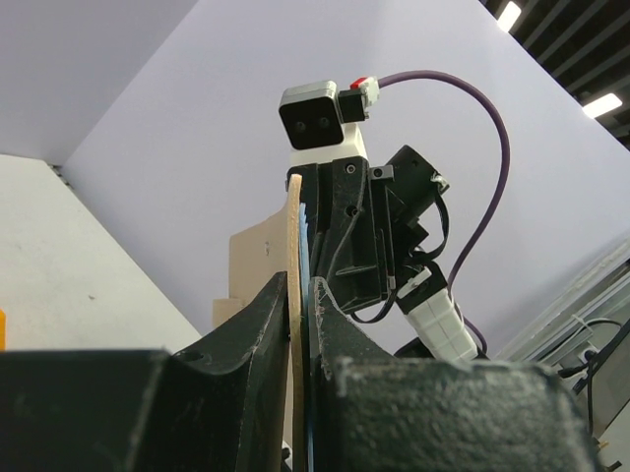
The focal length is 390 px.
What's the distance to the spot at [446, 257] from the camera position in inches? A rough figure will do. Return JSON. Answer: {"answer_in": 33}
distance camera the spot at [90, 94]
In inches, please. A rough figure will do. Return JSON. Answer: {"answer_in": 33}
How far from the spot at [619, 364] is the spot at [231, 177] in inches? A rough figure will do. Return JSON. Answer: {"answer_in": 31}
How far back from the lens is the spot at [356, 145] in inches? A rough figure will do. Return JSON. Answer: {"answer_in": 12}
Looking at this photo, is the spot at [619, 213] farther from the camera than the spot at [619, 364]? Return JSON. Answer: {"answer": true}
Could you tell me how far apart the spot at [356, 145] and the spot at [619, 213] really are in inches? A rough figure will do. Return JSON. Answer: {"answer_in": 30}
